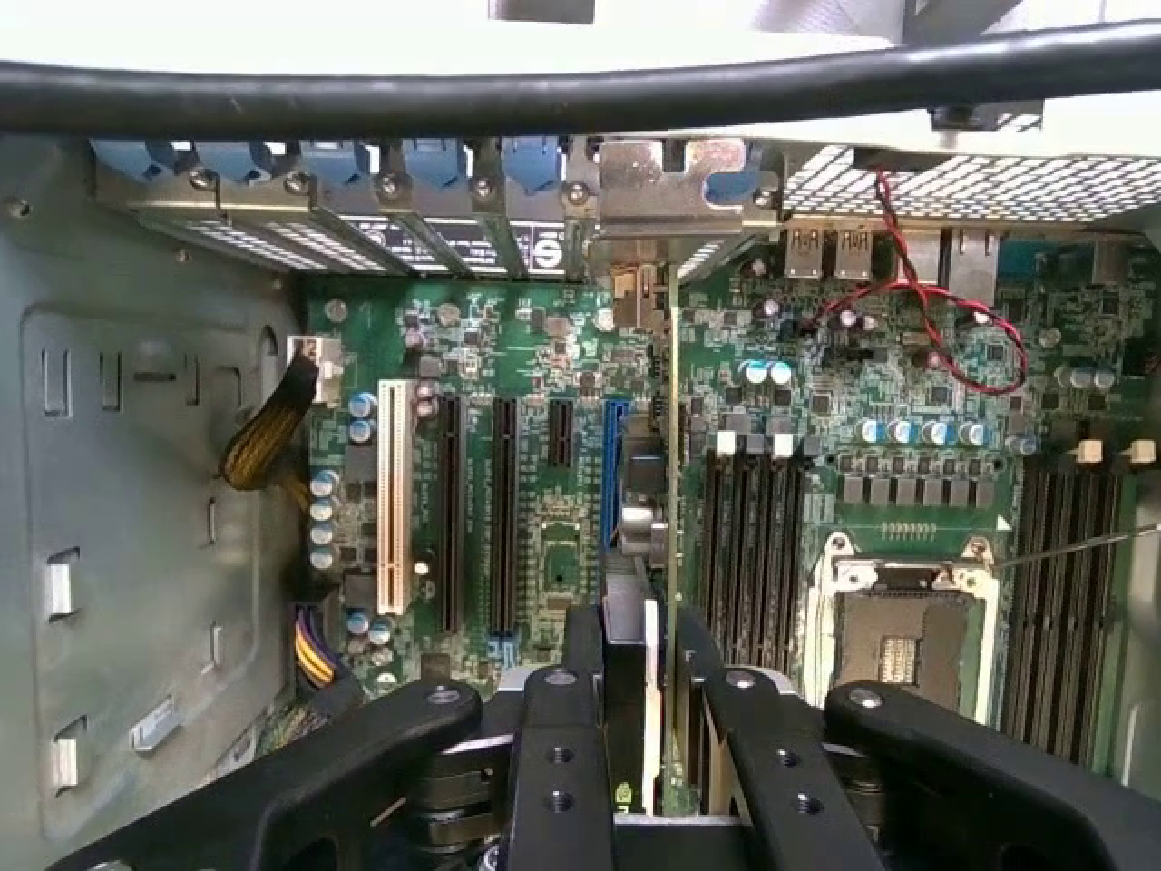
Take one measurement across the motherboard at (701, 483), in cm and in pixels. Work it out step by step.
Real span: about 32.0 cm
Edge pixels: (311, 462), (1132, 507)
Apparent span = sqrt((1132 - 311)^2 + (507 - 462)^2) = 822 px
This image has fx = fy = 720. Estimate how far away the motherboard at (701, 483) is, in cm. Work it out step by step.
Distance = focal length * real span / apparent span = 720 * 32.0 / 822 = 28.0 cm
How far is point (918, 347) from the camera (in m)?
0.27
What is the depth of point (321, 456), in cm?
27.0
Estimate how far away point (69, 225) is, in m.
0.15
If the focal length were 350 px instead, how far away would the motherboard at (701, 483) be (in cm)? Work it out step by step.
Distance = focal length * real span / apparent span = 350 * 32.0 / 822 = 13.6 cm
